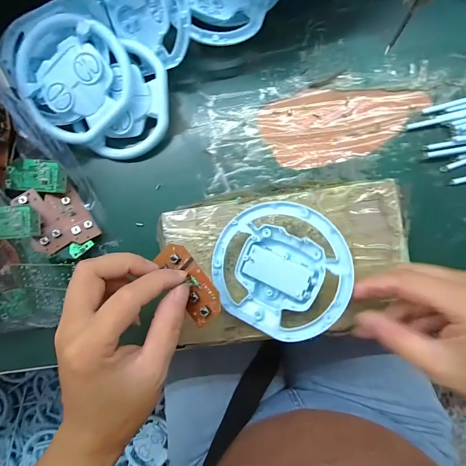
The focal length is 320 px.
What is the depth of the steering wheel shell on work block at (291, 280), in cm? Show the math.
Edge pixels: (211, 272), (354, 272)
True size ~ 11.4 cm
Apparent size = 354 - 211 = 143 px
Depth = focal length * true size / apparent size = 320 * 11.4 / 143 = 25.5 cm
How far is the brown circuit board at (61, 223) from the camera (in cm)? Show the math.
Edge pixels: (29, 189), (62, 249)
True size ~ 6.3 cm
Apparent size = sqrt((62 - 29)**2 + (249 - 189)**2) = 68 px
Depth = focal length * true size / apparent size = 320 * 6.3 / 68 = 29.6 cm
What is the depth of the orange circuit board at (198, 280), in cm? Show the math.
Edge pixels: (166, 245), (213, 316)
True size ~ 5.9 cm
Apparent size = sqrt((213 - 166)**2 + (316 - 245)**2) = 85 px
Depth = focal length * true size / apparent size = 320 * 5.9 / 85 = 22.2 cm
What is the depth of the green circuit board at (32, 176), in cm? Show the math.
Edge pixels: (6, 173), (67, 177)
True size ~ 5.7 cm
Apparent size = sqrt((67 - 6)**2 + (177 - 173)**2) = 61 px
Depth = focal length * true size / apparent size = 320 * 5.7 / 61 = 29.9 cm
